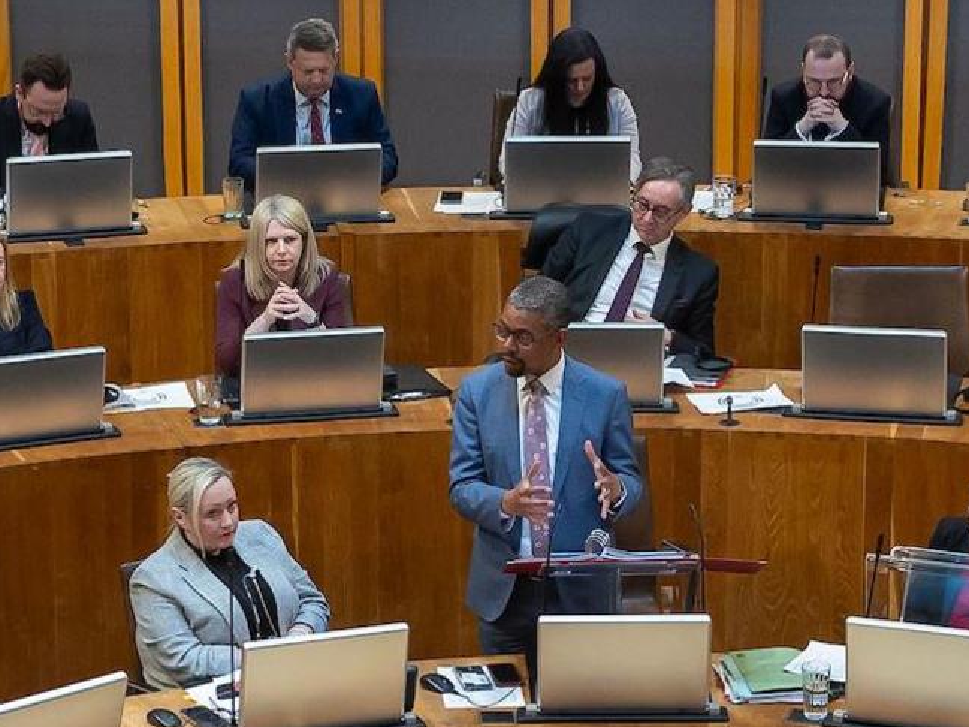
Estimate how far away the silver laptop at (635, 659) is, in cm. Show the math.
Edges: (535, 668), (712, 668)
Actual span ≈ 36.7 cm
Span in pixels = 712 − 535 = 177 px
Focal length ≈ 2890 px
Depth = focal length × actual span / span in pixels = 2890 × 36.7 / 177 = 599.2 cm
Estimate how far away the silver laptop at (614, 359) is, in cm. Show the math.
Edges: (566, 352), (667, 352)
Actual span ≈ 26.9 cm
Span in pixels = 667 − 566 = 101 px
Depth = focal length × actual span / span in pixels = 2890 × 26.9 / 101 = 769.7 cm
